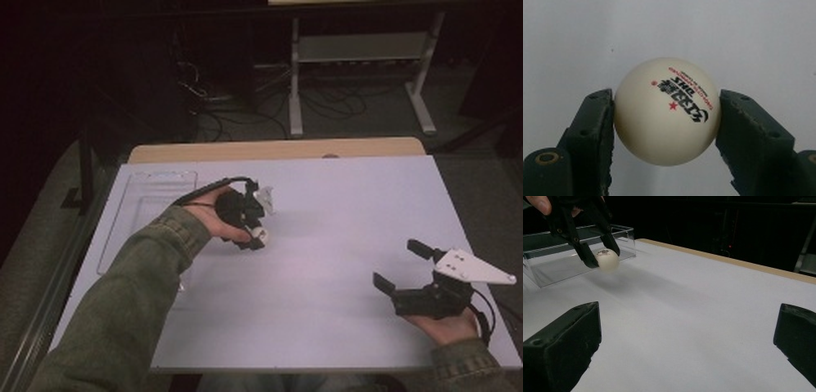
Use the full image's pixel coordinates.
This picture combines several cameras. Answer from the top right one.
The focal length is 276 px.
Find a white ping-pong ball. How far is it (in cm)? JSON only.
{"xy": [666, 111], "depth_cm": 7.9}
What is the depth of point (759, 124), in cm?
7.5
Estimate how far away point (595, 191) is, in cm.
7.3
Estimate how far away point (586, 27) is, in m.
0.195
